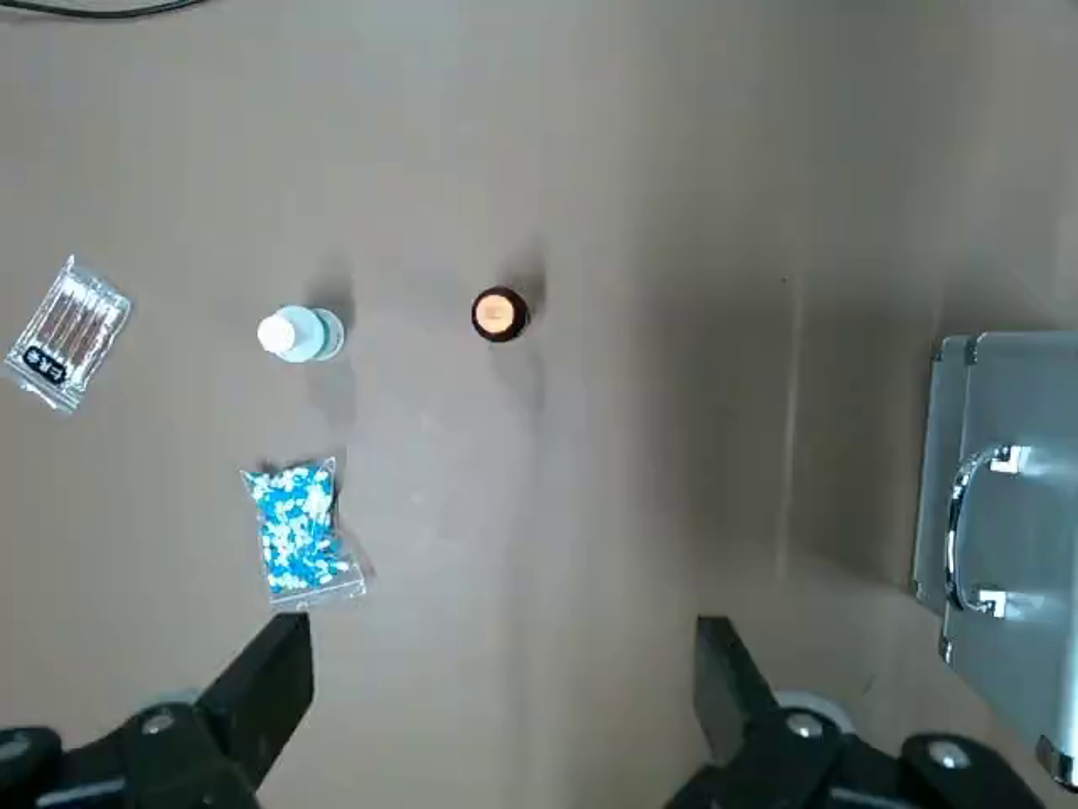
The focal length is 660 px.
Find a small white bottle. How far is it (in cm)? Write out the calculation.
Position in the image: (297, 332)
Edges: (301, 307), (301, 361)
Apparent size = 361 - 307 = 54 px
Real size ≈ 4.4 cm
Depth = focal length * real size / apparent size = 660 * 4.4 / 54 = 53.8 cm
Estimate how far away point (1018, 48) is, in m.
0.558
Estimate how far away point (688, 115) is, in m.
0.570
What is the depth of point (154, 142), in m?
0.581
